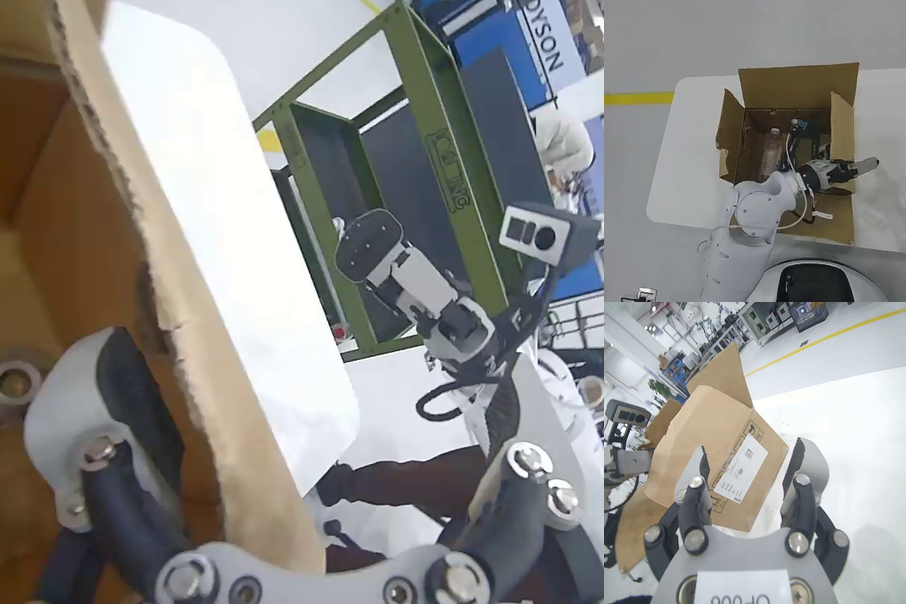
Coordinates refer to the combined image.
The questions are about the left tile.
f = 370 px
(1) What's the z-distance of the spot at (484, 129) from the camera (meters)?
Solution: 1.238 m
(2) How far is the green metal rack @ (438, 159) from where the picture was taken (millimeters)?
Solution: 729 mm
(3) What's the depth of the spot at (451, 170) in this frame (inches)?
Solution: 28.2 in
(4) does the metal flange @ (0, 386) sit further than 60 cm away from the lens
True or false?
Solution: False
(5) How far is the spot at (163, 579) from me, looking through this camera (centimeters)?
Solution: 5.5 cm
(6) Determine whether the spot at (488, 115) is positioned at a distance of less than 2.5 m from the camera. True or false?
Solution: True
